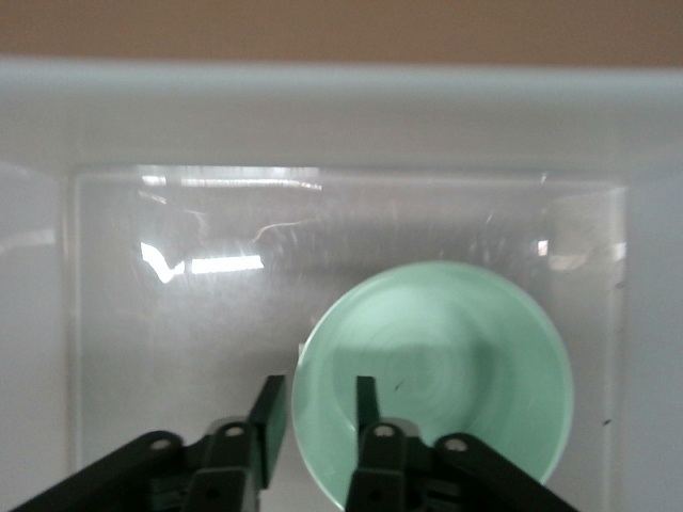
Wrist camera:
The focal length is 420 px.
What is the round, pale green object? A bowl
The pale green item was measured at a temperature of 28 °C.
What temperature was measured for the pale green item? It was measured at 28 °C.
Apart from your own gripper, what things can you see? A bowl and a plastic bin
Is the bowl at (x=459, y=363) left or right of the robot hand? right
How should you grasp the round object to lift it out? Pinch its rim with one finger inside and one outside, then lift it gently straight up.
